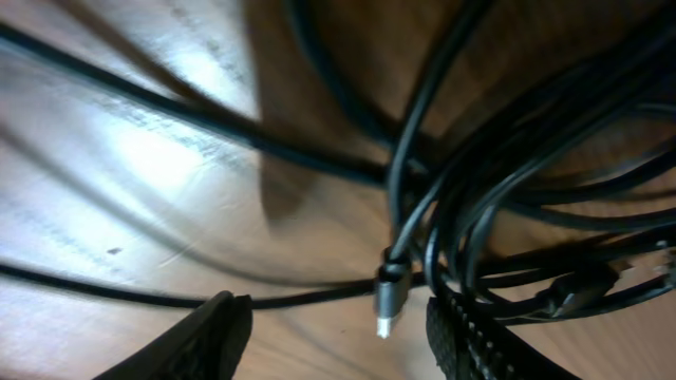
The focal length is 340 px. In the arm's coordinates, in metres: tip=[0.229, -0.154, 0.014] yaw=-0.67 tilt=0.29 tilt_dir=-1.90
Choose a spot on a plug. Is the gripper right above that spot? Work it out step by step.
Plug: at (393, 276)
Spot straight below the gripper: (330, 237)
Error right in the image ≈ 0.017 m
Error up in the image ≈ 0.002 m
Image right, in the arm's axes = (cos(yaw), sin(yaw)) = (cos(-0.67), sin(-0.67)) = (0.784, -0.621)
Image up, in the arm's axes = (-sin(yaw), cos(yaw)) = (0.621, 0.784)
Move = error right * image right + error up * image up = 0.017 * (0.784, -0.621) + 0.002 * (0.621, 0.784) = (0.015, -0.009) m
Goal = tip + move = (0.229, -0.154) + (0.015, -0.009) = (0.244, -0.163) m
Length of the move = sqrt(0.015^2 + (-0.009)^2) = 0.017 m
Lined up (within 0.02 m)? 0.017 < 0.02, so yes
